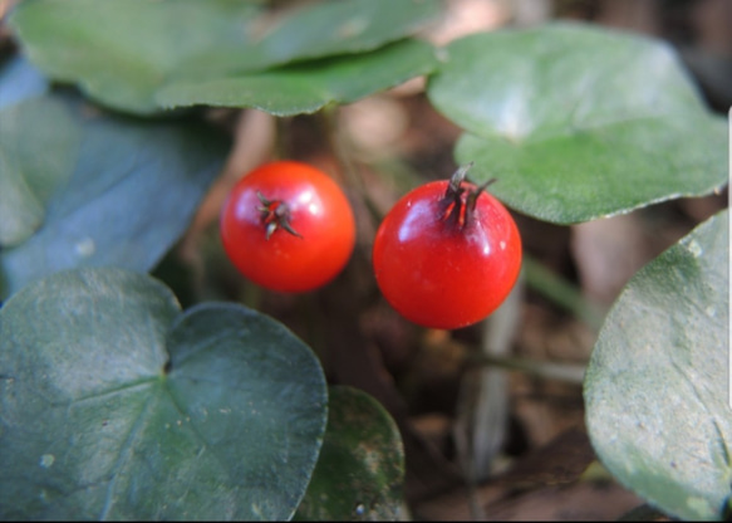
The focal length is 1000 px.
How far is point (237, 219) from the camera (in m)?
0.07
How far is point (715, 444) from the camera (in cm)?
6.4
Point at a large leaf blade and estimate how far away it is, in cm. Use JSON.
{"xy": [579, 120], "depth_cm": 8.0}
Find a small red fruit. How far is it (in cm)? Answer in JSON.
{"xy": [447, 254], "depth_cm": 6.2}
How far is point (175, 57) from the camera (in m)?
0.09
